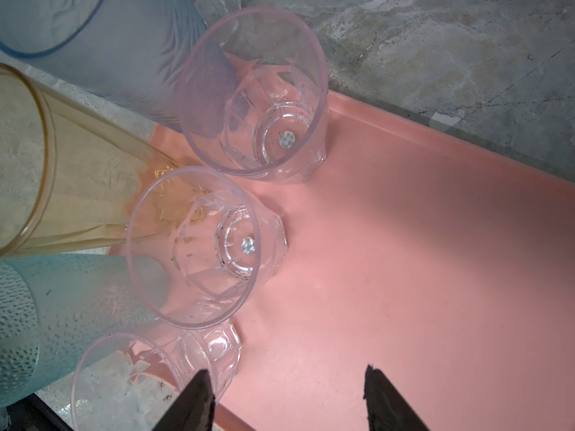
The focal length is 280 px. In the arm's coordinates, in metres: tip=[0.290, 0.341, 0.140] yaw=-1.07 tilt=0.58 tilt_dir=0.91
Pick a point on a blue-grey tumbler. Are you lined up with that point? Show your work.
Blue-grey tumbler: at (86, 38)
Where the gripper would land: (325, 305)
Gap right in the image ≈ -0.090 m
Gap up in the image ≈ 0.129 m
Image right, in the arm's axes = (cos(yaw), sin(yaw)) = (cos(-1.07), sin(-1.07)) = (0.480, -0.877)
Image up, in the arm's axes = (-sin(yaw), cos(yaw)) = (0.877, 0.480)
Move = gap right * image right + gap up * image up = -0.090 * (0.480, -0.877) + 0.129 * (0.877, 0.480) = (0.070, 0.141) m
Goal = tip + move = (0.290, 0.341) + (0.070, 0.141) = (0.360, 0.482) m
Distance to move = sqrt(0.070^2 + 0.141^2) = 0.157 m
Lined up (within 0.02 m)? 0.157 >= 0.02, so no
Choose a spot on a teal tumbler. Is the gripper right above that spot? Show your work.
Teal tumbler: at (23, 326)
Where the gripper would land: (325, 305)
Gap right in the image ≈ -0.149 m
Gap up in the image ≈ 0.003 m
Image right, in the arm's axes = (cos(yaw), sin(yaw)) = (cos(-1.07), sin(-1.07)) = (0.480, -0.877)
Image up, in the arm's axes = (-sin(yaw), cos(yaw)) = (0.877, 0.480)
Move = gap right * image right + gap up * image up = -0.149 * (0.480, -0.877) + 0.003 * (0.877, 0.480) = (-0.069, 0.132) m
Goal = tip + move = (0.290, 0.341) + (-0.069, 0.132) = (0.221, 0.473) m
Distance to move = sqrt((-0.069)^2 + 0.132^2) = 0.149 m
Lined up (within 0.02 m)? 0.149 >= 0.02, so no
